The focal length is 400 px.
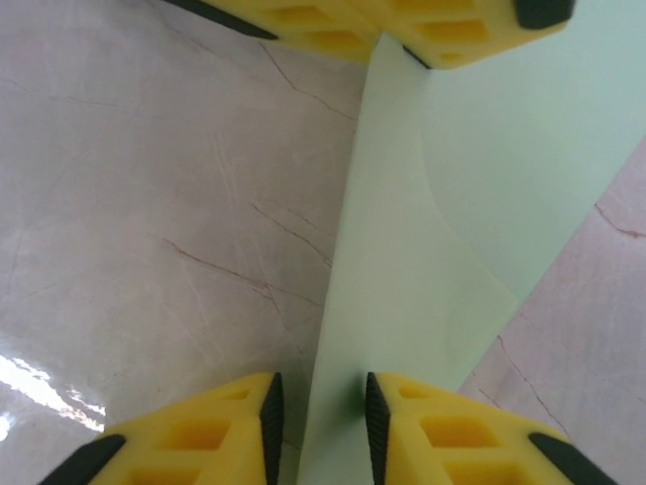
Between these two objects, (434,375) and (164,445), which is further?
(434,375)

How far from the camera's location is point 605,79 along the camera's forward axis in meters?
0.122

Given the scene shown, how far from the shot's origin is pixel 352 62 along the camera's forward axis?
104mm

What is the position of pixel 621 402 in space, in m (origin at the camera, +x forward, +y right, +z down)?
(0.118, 0.091, 0.048)

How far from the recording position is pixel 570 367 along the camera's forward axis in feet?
0.377

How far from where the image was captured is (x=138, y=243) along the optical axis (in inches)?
3.57

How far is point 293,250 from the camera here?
9.8 cm

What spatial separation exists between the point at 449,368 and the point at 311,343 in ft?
0.127

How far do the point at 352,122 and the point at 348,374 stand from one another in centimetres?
6.4

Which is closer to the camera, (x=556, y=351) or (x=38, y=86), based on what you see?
(x=38, y=86)

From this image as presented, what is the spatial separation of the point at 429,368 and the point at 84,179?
96 mm

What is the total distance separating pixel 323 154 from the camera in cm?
10.1

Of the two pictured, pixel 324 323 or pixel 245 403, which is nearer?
pixel 245 403

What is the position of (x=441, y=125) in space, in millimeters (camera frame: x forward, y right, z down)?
(107, 34, -32)

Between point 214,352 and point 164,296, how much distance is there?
17mm

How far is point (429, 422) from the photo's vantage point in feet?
0.227

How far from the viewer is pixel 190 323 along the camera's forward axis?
9.2 centimetres

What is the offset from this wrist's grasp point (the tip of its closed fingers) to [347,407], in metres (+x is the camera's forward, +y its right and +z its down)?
(0.006, 0.006, 0.006)

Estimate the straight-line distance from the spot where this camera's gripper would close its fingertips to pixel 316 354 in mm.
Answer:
10

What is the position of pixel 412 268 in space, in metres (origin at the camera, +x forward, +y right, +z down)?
(0.104, 0.025, 0.006)

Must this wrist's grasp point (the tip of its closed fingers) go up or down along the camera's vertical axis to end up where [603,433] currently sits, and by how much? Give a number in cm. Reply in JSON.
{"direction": "down", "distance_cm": 2.1}

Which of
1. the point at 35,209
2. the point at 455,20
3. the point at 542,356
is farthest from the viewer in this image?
the point at 542,356

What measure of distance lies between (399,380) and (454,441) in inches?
0.63

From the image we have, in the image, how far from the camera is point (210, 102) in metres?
0.096

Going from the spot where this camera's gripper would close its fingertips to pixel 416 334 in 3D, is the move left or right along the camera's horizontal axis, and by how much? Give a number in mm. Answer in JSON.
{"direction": "right", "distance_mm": 24}

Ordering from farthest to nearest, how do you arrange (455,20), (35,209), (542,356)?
(542,356), (35,209), (455,20)
